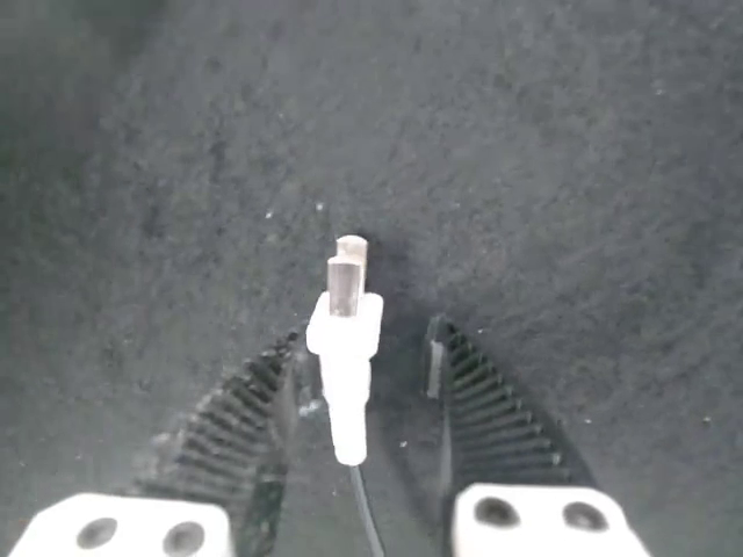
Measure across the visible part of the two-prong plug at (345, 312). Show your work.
True size ≈ 4.6 cm
Opposite edges: (331, 434), (354, 236)
Size in the image = √((354 − 331)² + (434 − 236)²) = 199 px
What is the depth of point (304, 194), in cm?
11.2
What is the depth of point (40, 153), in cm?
10.9
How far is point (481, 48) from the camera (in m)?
0.102
